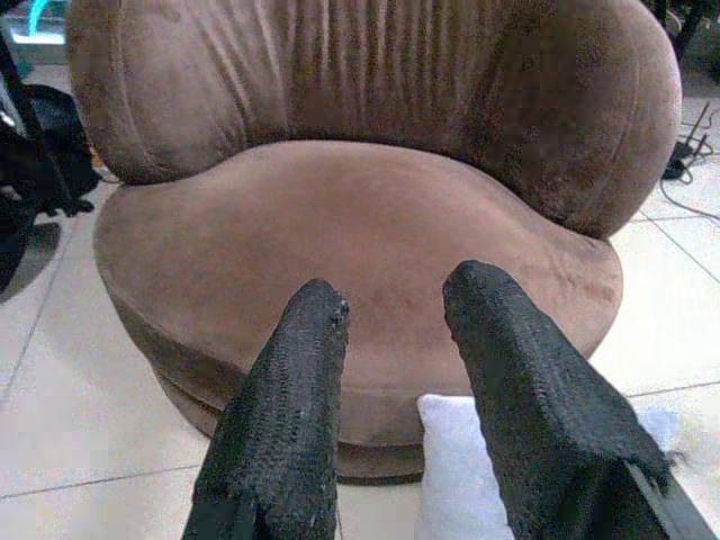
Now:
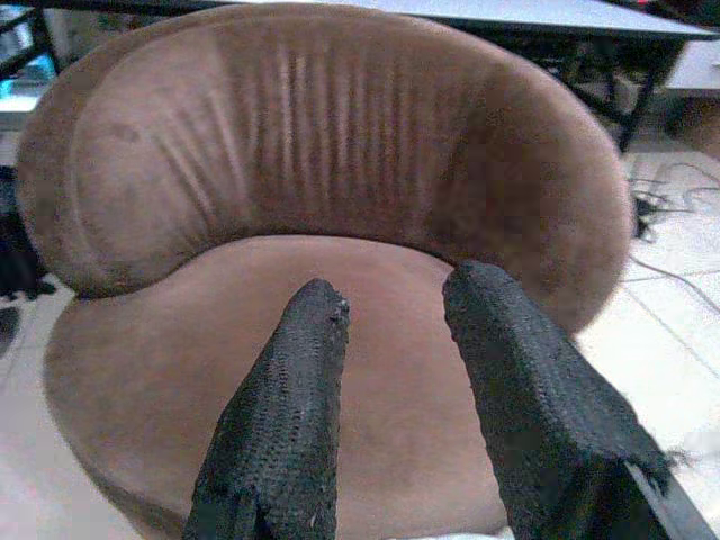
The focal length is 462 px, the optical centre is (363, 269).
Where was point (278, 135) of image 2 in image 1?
[316, 31]
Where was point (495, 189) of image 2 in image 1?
[537, 84]
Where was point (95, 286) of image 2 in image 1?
[140, 169]
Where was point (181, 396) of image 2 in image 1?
[227, 262]
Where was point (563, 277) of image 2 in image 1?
[604, 168]
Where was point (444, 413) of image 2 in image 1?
hidden
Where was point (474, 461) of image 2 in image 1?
hidden
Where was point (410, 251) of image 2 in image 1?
[445, 157]
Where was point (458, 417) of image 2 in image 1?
hidden
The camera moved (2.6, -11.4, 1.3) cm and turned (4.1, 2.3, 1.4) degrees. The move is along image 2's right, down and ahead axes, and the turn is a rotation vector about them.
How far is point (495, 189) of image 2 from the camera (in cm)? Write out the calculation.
Same point in image 1: (537, 84)
Lens distortion: small
Corrected for the turn = (537, 84) rotated by (-4.1, -2.3, -1.4) degrees = (508, 120)
Disparity in y = 120 - 189 = -69 px
Pixels from centre = 120 - 269 = -149 px
Depth = (focal length · move down - pixels from centre · move ahead) / disparity = (462 · (-11.4) - (-149) · 1.3) / (-69) = (-5266.8 - (-193.7)) / (-69) = -5073.1 / (-69) = 73.5 cm
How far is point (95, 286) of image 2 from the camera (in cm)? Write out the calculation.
Same point in image 1: (140, 169)
Lens distortion: small
Corrected for the turn = (140, 169) rotated by (-4.1, -2.3, -1.4) degrees = (118, 207)
Disparity in y = 207 - 286 = -79 px
Pixels from centre = 207 - 269 = -62 px
Depth = (focal length · move down - pixels from centre · move ahead) / disparity = (462 · (-11.4) - (-62) · 1.3) / (-79) = (-5266.8 - (-80.6)) / (-79) = -5186.2 / (-79) = 65.6 cm
